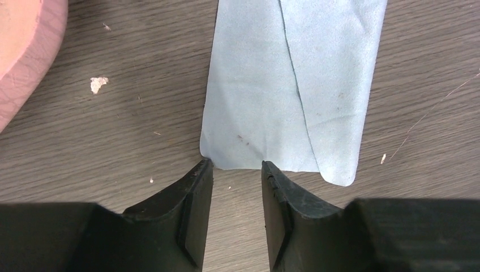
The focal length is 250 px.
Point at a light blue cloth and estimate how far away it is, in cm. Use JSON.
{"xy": [295, 46], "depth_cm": 12.5}
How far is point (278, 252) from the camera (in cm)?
8.8
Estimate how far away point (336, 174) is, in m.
0.17
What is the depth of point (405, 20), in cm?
12.9
